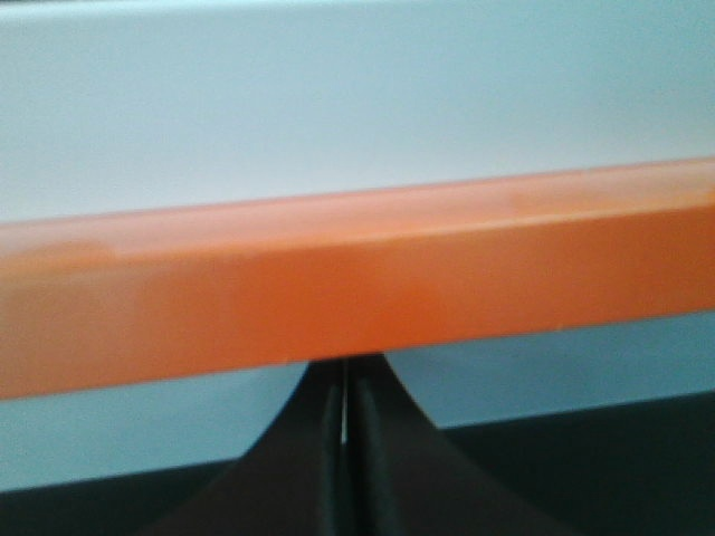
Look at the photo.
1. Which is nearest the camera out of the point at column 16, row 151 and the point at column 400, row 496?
the point at column 400, row 496
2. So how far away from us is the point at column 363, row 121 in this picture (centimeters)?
10.2 cm
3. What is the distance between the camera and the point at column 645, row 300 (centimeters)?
8.3 cm
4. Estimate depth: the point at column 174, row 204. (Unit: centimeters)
10.3 cm
